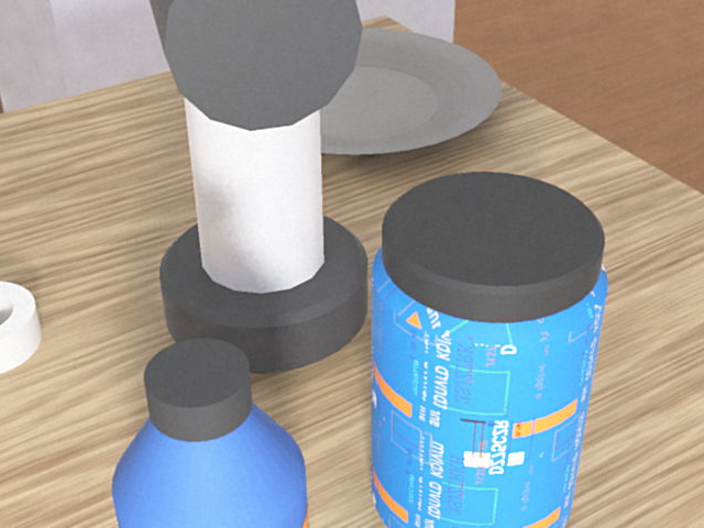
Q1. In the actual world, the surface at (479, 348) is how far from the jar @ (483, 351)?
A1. Around 0.2 cm, point to point.

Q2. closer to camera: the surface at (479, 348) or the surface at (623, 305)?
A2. Closer: the surface at (479, 348)

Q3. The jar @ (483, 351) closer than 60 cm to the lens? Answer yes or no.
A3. Yes

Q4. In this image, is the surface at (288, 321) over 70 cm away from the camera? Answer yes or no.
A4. No

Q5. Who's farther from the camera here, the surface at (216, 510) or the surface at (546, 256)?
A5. That's the surface at (546, 256).

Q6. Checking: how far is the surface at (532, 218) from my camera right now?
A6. Approximately 36.3 cm.

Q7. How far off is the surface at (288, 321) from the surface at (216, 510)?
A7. ~19.3 cm

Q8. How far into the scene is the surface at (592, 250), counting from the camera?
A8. The depth is 34.7 cm.

